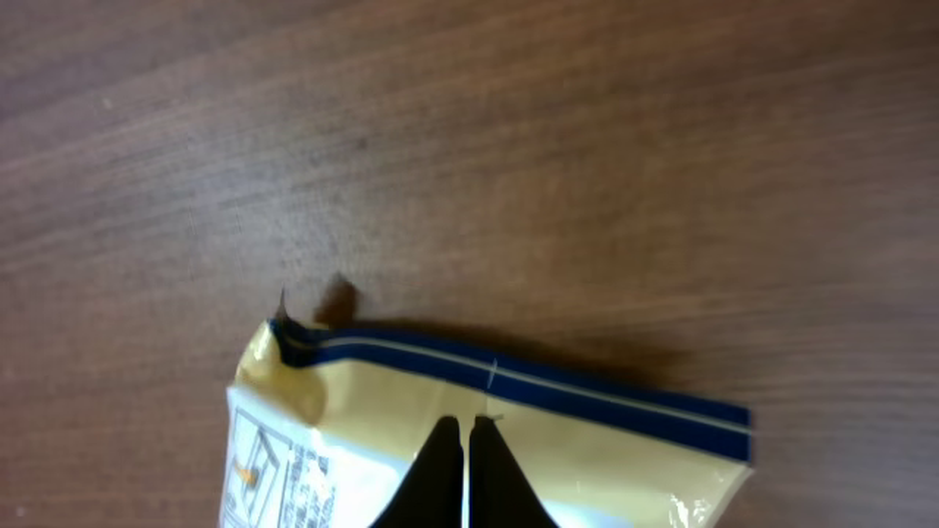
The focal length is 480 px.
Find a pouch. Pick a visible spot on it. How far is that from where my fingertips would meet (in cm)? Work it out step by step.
Where the fingertips would meet: at (464, 437), depth ≈ 9.5 cm
Pouch: at (587, 431), depth ≈ 12.2 cm
Ahead = object depth − fingertip depth = 12.2 − 9.5 = 2.7 cm
Right of the fingertips ≈ 3.2 cm
Down from the fingertips ≈ 0.9 cm
Total distance = √(ahead² + right² + down²) = √(2.7² + 3.2² + 0.9²) = 4.3 cm
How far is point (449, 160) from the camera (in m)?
0.128
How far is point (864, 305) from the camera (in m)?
0.110
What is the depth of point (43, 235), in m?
0.168
